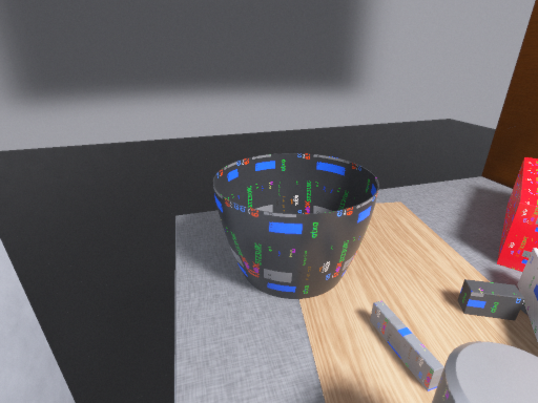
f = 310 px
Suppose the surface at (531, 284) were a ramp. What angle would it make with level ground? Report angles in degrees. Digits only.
90
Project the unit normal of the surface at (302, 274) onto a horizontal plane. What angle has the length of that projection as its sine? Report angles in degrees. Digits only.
75
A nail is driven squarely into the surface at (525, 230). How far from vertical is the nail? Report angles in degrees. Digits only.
90
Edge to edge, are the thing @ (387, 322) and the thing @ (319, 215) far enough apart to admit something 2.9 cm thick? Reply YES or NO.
YES
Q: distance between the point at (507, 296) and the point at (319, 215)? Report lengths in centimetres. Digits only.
22.9
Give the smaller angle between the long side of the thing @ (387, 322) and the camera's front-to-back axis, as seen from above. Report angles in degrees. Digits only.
18
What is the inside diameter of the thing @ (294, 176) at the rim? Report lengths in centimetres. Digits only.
19.9
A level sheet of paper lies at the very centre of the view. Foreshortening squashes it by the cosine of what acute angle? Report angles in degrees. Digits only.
64
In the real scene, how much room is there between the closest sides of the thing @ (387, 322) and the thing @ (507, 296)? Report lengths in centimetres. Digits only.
9.6
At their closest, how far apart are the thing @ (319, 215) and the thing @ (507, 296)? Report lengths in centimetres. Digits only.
12.2
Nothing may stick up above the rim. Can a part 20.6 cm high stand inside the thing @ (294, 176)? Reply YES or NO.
NO
